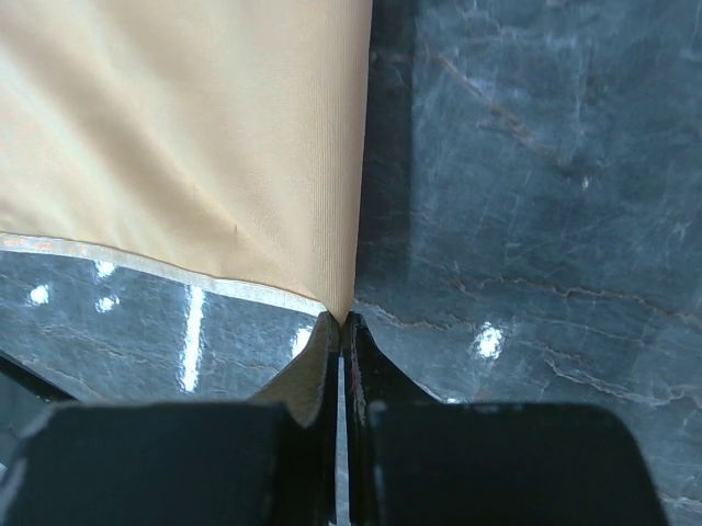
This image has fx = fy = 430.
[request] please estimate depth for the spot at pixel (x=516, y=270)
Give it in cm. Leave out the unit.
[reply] 13.8
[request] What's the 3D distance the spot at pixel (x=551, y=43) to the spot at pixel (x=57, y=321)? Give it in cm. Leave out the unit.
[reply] 28.6
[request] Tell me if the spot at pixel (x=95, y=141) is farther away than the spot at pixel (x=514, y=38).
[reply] yes
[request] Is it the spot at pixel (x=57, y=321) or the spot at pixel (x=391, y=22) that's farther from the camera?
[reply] spot at pixel (x=57, y=321)
